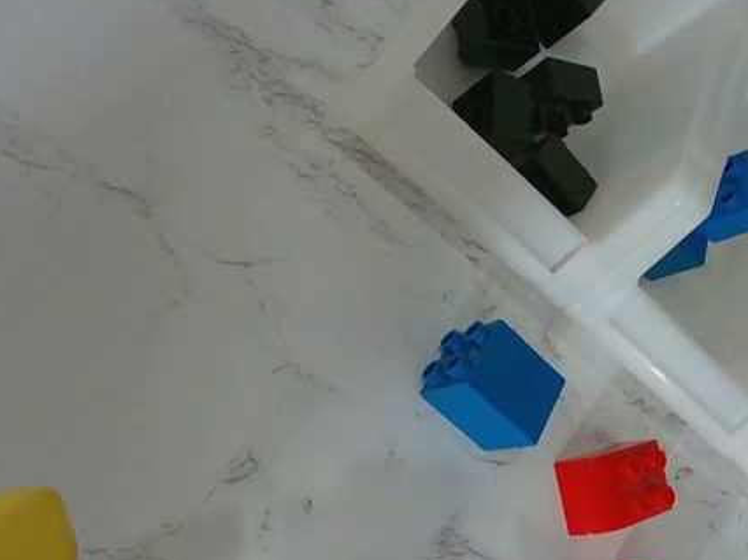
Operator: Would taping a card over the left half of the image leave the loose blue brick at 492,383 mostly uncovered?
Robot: yes
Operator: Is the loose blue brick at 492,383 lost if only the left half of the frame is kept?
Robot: yes
